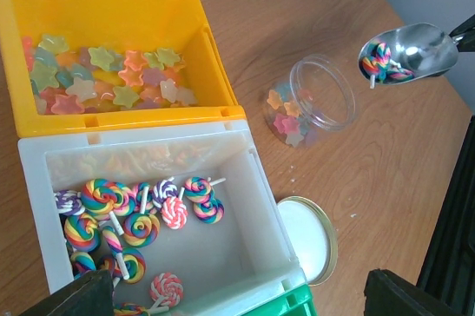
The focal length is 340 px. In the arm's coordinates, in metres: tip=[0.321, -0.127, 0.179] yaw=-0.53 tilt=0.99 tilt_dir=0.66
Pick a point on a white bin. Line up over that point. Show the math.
White bin: at (235, 264)
Going straight down, the gripper lands at: (123, 315)
Gap right in the image ≈ 0.092 m
Gap up in the image ≈ 0.043 m
Image right, in the arm's axes = (cos(yaw), sin(yaw)) = (cos(-0.53), sin(-0.53)) = (0.863, -0.506)
Image up, in the arm's axes = (-sin(yaw), cos(yaw)) = (0.506, 0.863)
Move = gap right * image right + gap up * image up = 0.092 * (0.863, -0.506) + 0.043 * (0.506, 0.863) = (0.101, -0.009) m
Goal = tip + move = (0.321, -0.127) + (0.101, -0.009) = (0.422, -0.136) m
Length of the move = sqrt(0.101^2 + (-0.009)^2) = 0.101 m
Already lined up (within 0.02 m)? 0.101 >= 0.02, so no
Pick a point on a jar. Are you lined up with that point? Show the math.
Jar: at (324, 98)
Going straight down, the gripper lands at: (123, 315)
Gap right in the image ≈ 0.221 m
Gap up in the image ≈ 0.266 m
Image right, in the arm's axes = (cos(yaw), sin(yaw)) = (cos(-0.53), sin(-0.53)) = (0.863, -0.506)
Image up, in the arm's axes = (-sin(yaw), cos(yaw)) = (0.506, 0.863)
Move = gap right * image right + gap up * image up = 0.221 * (0.863, -0.506) + 0.266 * (0.506, 0.863) = (0.325, 0.118) m
Goal = tip + move = (0.321, -0.127) + (0.325, 0.118) = (0.646, -0.009) m
Length of the move = sqrt(0.325^2 + 0.118^2) = 0.346 m
Lined up (within 0.02 m)? 0.346 >= 0.02, so no
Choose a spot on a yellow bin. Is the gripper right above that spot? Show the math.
Yellow bin: at (115, 12)
Going straight down, the gripper lands at: (123, 315)
Gap right in the image ≈ -0.044 m
Gap up in the image ≈ 0.212 m
Image right, in the arm's axes = (cos(yaw), sin(yaw)) = (cos(-0.53), sin(-0.53)) = (0.863, -0.506)
Image up, in the arm's axes = (-sin(yaw), cos(yaw)) = (0.506, 0.863)
Move = gap right * image right + gap up * image up = -0.044 * (0.863, -0.506) + 0.212 * (0.506, 0.863) = (0.069, 0.205) m
Goal = tip + move = (0.321, -0.127) + (0.069, 0.205) = (0.390, 0.078) m
Length of the move = sqrt(0.069^2 + 0.205^2) = 0.216 m
Lined up (within 0.02 m)? 0.216 >= 0.02, so no
